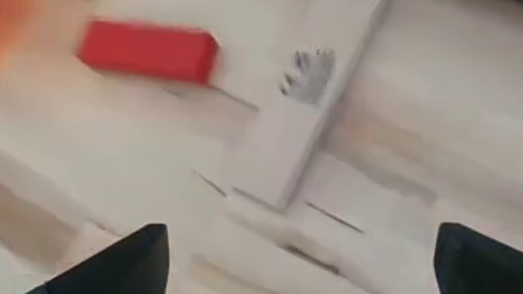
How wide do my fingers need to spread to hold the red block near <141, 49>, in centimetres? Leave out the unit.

2.8

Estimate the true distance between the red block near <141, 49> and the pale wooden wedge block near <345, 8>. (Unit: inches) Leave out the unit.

4.3

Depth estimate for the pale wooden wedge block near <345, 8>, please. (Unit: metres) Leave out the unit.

0.241

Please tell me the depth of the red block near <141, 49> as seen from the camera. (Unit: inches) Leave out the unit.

10.4

